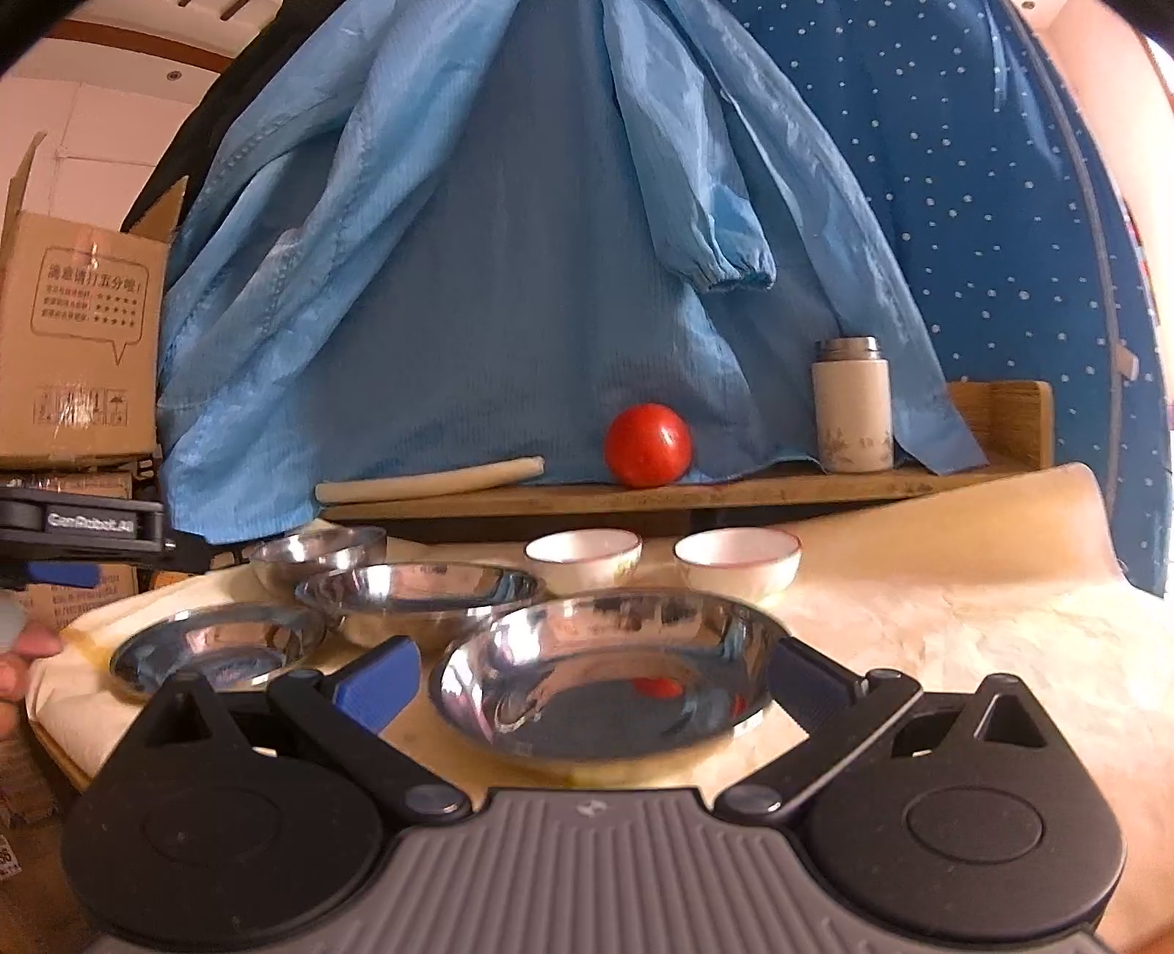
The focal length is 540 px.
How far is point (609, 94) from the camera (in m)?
0.368
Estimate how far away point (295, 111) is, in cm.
32.5
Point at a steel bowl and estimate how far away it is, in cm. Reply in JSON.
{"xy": [621, 674], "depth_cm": 27.0}
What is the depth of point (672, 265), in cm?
36.7
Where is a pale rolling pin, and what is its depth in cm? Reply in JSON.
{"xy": [507, 472], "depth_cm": 50.3}
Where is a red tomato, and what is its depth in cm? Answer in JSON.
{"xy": [646, 445], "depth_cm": 42.2}
